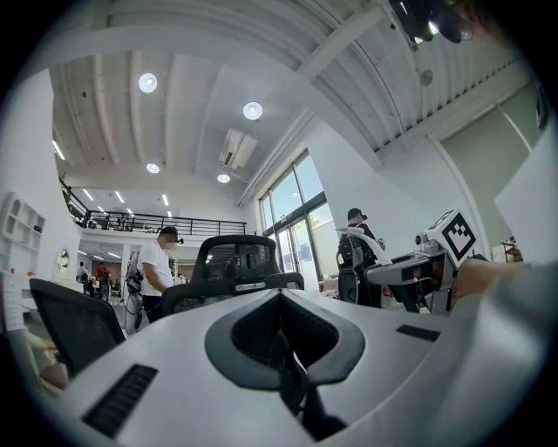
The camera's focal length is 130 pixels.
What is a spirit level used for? A spirit level is used to check whether a surface is perfectly horizontal or vertical.
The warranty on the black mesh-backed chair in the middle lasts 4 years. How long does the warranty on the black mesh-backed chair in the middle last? 4 years
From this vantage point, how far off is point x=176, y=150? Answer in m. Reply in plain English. The camera is separated from point x=176, y=150 by 3.99 metres.
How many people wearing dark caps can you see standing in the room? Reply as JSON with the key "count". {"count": 2}
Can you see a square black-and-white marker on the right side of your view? Yes, on the right.
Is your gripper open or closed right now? Your gripper looks closed, with its black fingers meeting at the tips.
